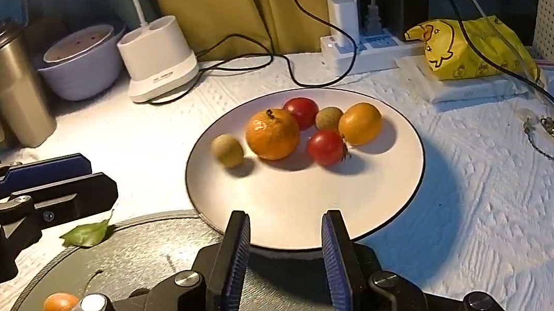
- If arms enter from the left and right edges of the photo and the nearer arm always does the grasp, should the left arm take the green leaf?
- Yes
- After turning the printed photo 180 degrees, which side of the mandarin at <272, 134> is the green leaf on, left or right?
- Right
